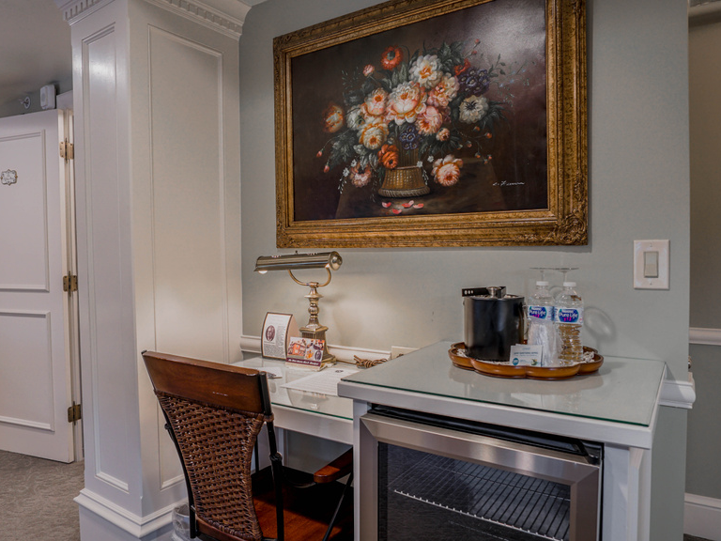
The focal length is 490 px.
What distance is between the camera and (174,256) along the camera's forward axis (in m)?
1.99

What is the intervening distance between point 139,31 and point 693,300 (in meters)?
2.57

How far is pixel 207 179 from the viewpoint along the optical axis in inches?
84.6

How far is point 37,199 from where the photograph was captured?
3097mm

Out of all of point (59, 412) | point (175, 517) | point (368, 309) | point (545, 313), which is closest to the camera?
point (545, 313)

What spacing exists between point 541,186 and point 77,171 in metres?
1.83

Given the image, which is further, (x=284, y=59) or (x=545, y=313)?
(x=284, y=59)

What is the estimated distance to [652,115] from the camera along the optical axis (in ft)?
4.76

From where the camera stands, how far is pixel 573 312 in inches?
49.2

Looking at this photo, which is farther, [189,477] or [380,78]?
[380,78]

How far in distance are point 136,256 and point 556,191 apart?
1.50 meters

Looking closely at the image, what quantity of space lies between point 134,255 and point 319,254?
70 cm

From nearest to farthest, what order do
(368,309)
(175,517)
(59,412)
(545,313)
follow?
(545,313) → (175,517) → (368,309) → (59,412)

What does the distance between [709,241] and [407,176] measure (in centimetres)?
143

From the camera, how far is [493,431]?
107 centimetres

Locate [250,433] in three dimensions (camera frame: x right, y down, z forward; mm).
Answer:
(-280, 413, 1238)

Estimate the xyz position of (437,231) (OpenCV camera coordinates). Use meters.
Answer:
(0.28, -0.14, 1.79)

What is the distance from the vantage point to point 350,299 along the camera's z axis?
80.2 inches

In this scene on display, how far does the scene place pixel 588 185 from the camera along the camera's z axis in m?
1.53

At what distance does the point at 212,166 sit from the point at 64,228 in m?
1.47

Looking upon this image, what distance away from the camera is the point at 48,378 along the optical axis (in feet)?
10.2

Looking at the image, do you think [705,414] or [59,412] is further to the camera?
[59,412]

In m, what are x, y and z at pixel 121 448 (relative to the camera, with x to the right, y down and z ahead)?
(-0.95, 0.71, 1.94)
